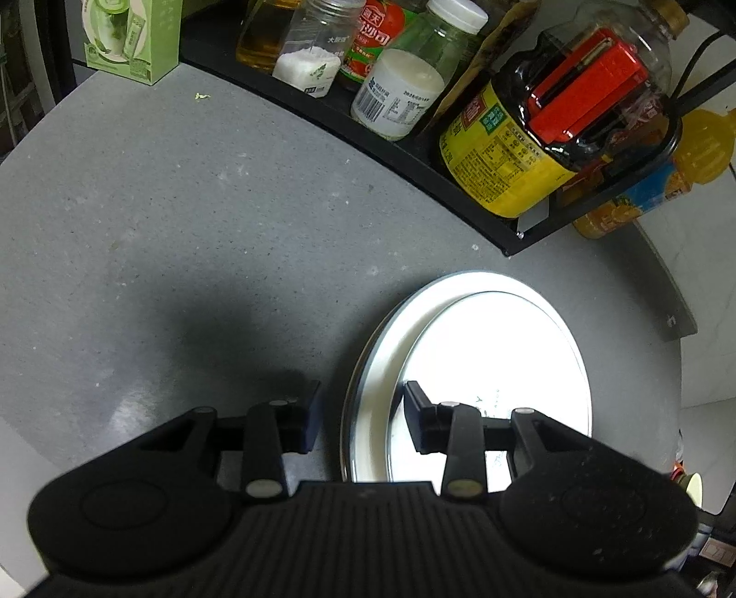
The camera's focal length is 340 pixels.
From the camera's point of view, is the point at <456, 247> or the point at <142, 250> farther away?
the point at <456, 247>
Camera-to-plate at <497, 349> range?
20.2 cm
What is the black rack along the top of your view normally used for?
Holding bottles and jars
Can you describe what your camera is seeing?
A black two-fingered gripper is over a grey countertop with round white dishware on it, near a black rack of bottles and jars and a light green box.
The point at <310, 281> closer than 8 cm to the lens? Return a boolean.
false
Which one's further back, the point at <80, 231> or the point at <539, 182>?
the point at <539, 182>
